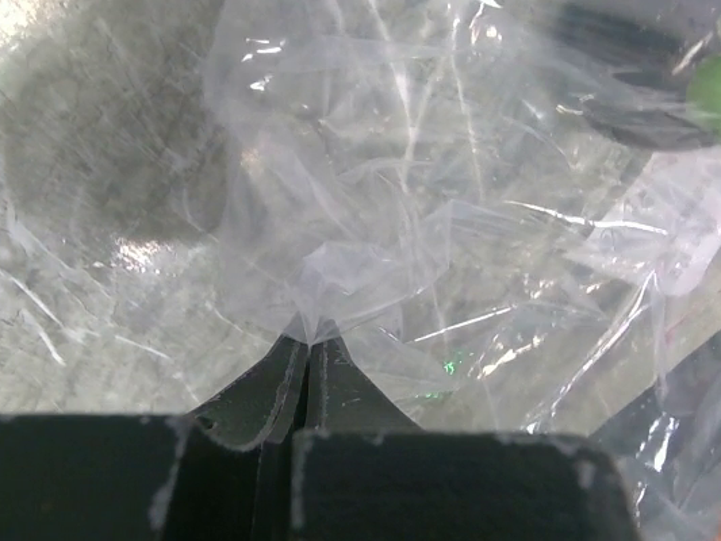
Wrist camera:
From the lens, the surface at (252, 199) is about 17.2 centimeters away.
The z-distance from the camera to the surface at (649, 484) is 35.7 centimeters.
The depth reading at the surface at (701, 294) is 29.0 centimeters.
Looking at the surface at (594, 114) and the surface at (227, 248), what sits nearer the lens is the surface at (227, 248).
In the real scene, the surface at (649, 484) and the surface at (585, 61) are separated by 29.0 centimeters, point to point.
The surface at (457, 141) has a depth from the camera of 19.0 centimeters.
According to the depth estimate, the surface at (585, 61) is 20.3 centimeters from the camera.
